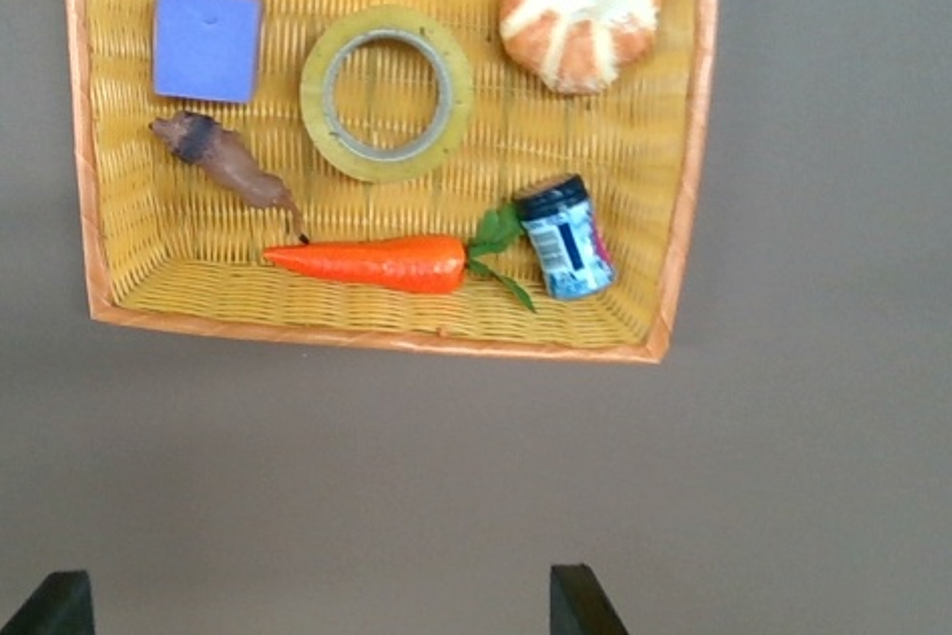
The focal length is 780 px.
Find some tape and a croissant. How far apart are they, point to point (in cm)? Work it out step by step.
Tape: at (374, 163), depth ≈ 51.3 cm
Croissant: at (575, 41), depth ≈ 48.7 cm
Difference in the image plane ≈ 14.6 cm
Depth difference = 51.3 - 48.7 = 2.6 cm
Distance = √(difference in the image plane² + depth difference²) = √(14.6² + 2.6²) = 14.8 cm
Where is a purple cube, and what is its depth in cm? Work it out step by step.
Position in the image: (203, 31)
Edge pixels: (156, 41), (256, 50)
Apparent size = √((256 - 156)² + (50 - 41)²) = 100 px
Physical size ≈ 6.1 cm
Distance = focal length × physical size / apparent size = 780 × 6.1 / 100 = 47.6 cm
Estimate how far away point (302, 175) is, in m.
0.56
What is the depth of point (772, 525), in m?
0.63
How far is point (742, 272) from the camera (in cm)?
57.8
